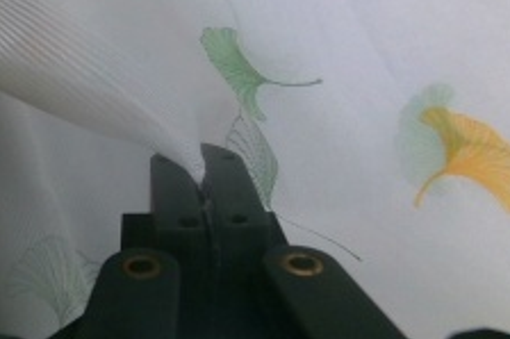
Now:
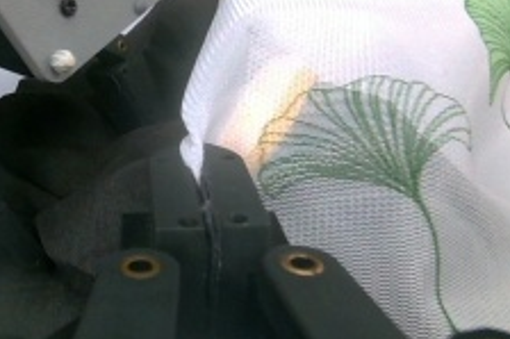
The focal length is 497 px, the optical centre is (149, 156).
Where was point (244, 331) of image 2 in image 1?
on the gripper
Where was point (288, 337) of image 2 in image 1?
on the gripper
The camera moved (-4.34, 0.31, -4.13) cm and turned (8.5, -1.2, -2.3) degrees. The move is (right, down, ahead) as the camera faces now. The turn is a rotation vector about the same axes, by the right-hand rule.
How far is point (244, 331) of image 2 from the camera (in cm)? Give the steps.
Same point in image 1: it moves with the camera, so can't triangulate
Depth ≈ 8.1 cm
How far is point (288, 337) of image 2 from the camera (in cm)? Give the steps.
Same point in image 1: it moves with the camera, so can't triangulate
Depth ≈ 6.2 cm
